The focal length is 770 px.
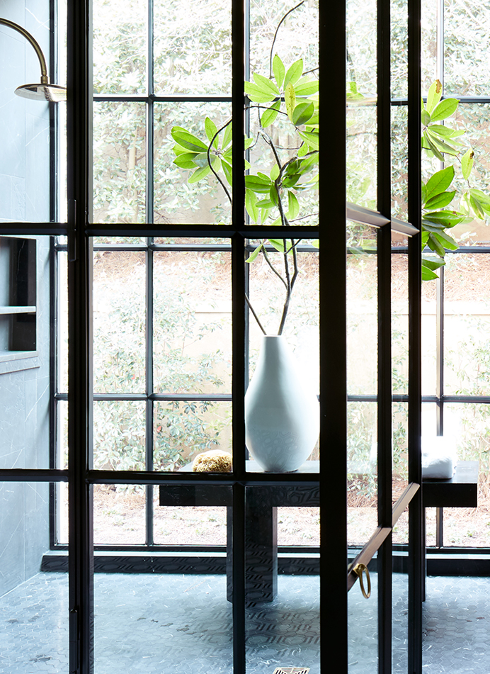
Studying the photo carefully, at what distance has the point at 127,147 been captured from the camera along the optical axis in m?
2.11

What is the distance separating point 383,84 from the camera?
4.33 feet

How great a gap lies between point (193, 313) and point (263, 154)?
505mm

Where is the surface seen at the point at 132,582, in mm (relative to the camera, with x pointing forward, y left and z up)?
(2288, 329, -716)

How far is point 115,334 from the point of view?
218cm

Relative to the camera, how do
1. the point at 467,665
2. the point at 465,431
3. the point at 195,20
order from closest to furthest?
the point at 195,20, the point at 467,665, the point at 465,431

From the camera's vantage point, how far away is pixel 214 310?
2.21m

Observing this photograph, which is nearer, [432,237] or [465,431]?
[432,237]

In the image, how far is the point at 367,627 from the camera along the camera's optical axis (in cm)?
128

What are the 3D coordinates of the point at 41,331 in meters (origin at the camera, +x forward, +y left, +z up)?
(2.62, 0.69, 0.02)

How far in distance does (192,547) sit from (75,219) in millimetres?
1125

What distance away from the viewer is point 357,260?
120 cm

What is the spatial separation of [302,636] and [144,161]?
4.70ft

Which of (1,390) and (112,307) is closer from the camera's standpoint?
(112,307)

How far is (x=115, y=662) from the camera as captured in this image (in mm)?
2175

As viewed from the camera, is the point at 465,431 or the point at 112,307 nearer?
the point at 112,307

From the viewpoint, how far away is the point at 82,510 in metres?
2.07

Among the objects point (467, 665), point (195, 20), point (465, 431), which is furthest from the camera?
point (465, 431)

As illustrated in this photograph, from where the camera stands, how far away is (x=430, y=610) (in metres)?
2.90

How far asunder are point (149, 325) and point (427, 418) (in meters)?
1.64

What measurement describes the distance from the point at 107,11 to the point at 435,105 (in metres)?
1.23

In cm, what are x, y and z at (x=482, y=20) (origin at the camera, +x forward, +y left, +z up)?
(330, -105, 140)

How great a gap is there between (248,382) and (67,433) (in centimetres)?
54
